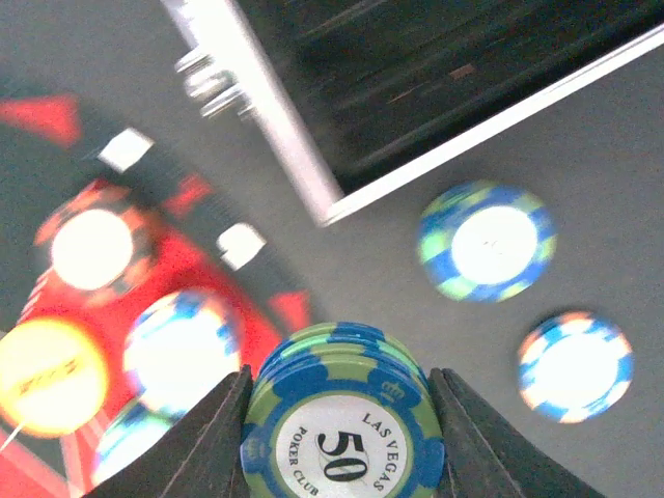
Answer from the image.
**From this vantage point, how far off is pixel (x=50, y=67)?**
15.7 cm.

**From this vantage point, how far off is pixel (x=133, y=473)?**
5.3 cm.

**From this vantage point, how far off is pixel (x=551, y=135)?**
15.0 cm.

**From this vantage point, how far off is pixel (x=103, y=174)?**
15.9 cm.

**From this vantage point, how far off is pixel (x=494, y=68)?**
13.0 cm.

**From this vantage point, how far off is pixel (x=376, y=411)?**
7.5 cm.

